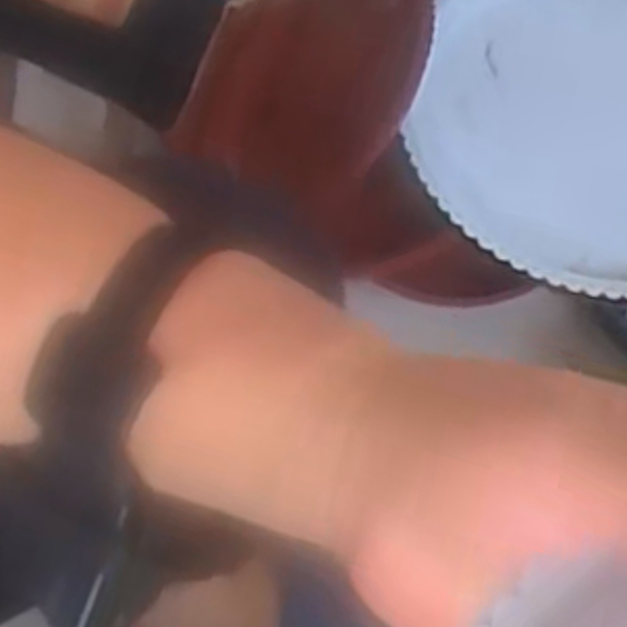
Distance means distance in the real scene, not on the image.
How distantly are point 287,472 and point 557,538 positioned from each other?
76 mm

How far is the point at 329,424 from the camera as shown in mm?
307

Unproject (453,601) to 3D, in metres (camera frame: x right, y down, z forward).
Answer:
(0.034, 0.070, 0.303)

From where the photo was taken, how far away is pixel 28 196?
348 mm

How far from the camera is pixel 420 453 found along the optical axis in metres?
0.294

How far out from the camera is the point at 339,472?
30.9 centimetres

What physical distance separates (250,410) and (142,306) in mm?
47

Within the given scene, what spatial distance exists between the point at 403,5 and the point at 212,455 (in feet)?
1.980

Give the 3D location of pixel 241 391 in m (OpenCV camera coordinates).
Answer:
(-0.020, 0.021, 0.319)

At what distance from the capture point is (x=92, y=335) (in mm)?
338

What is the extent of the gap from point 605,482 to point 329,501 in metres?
0.076

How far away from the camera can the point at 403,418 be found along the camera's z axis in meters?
0.297

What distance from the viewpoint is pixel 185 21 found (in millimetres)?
698

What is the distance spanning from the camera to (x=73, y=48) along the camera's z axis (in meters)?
0.686

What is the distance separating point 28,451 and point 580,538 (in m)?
0.176

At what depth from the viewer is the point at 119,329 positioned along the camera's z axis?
1.102 feet

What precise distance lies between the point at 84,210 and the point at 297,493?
0.107 metres

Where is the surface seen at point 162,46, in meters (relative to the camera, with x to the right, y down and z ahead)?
(-0.090, -0.161, 0.688)
